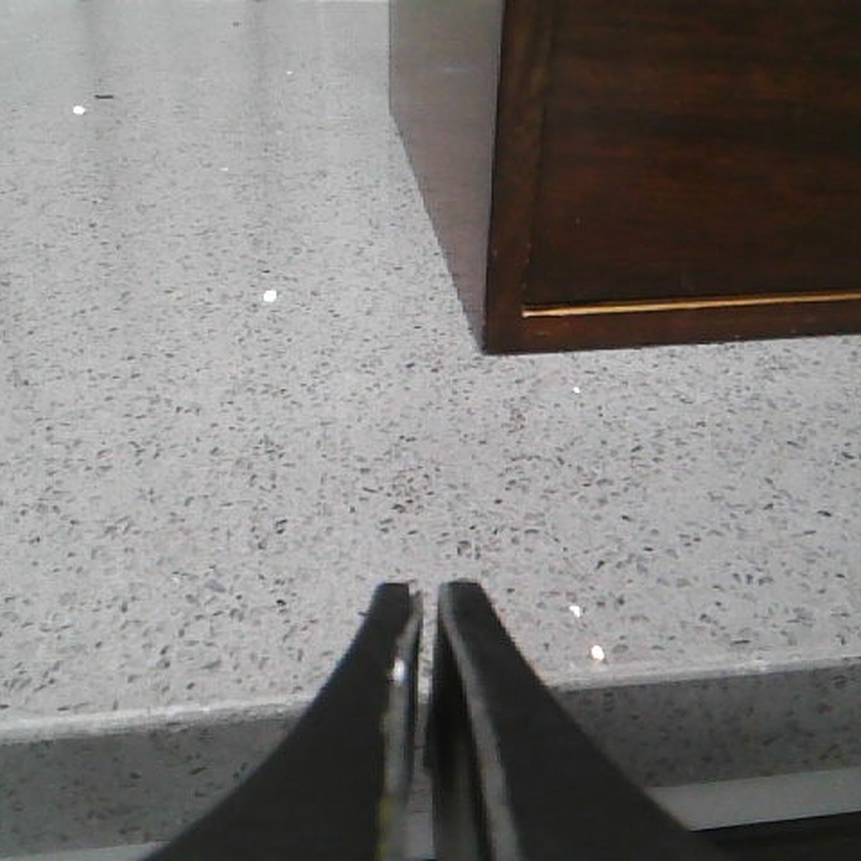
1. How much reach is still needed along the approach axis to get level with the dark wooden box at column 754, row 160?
14.6 cm
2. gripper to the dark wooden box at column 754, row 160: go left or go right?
Right
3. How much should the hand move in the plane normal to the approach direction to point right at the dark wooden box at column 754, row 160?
8.9 cm to the right; 4.7 cm up
